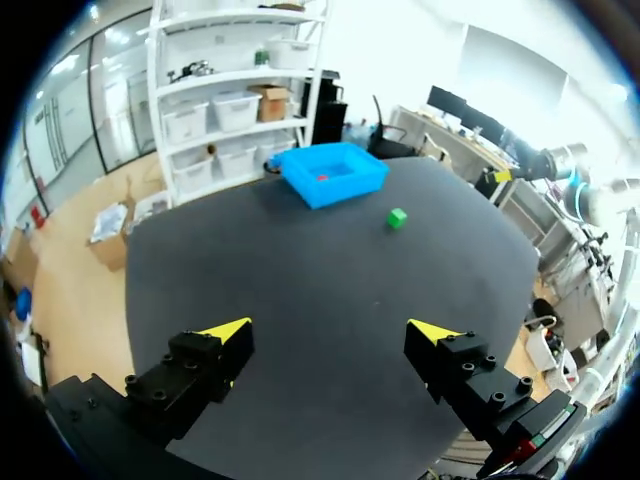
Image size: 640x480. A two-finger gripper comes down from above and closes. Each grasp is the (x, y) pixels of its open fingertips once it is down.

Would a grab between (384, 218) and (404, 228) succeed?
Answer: Yes

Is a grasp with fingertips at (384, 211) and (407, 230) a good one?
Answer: Yes

